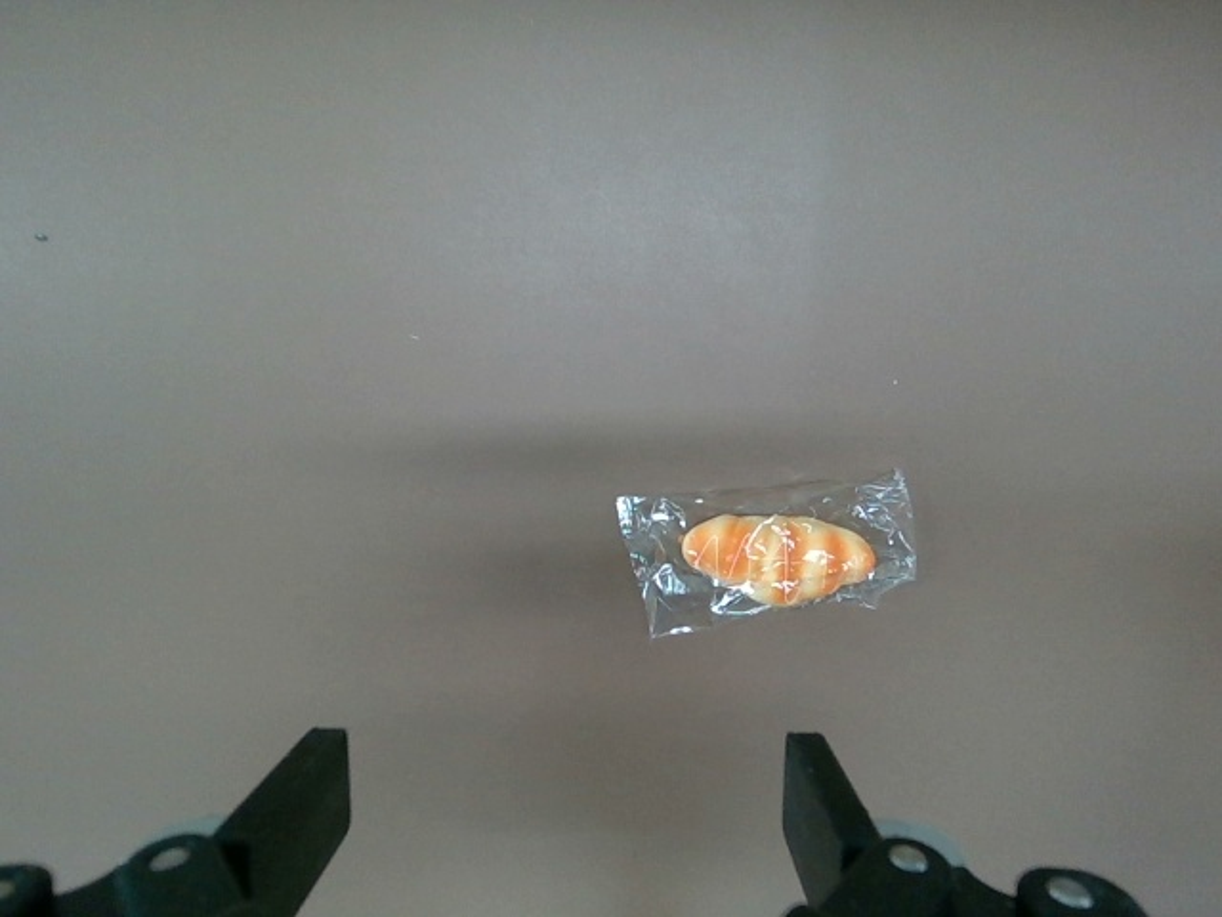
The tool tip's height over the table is 0.37 m.
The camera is 0.52 m above the table.
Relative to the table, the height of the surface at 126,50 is 0.00 m.
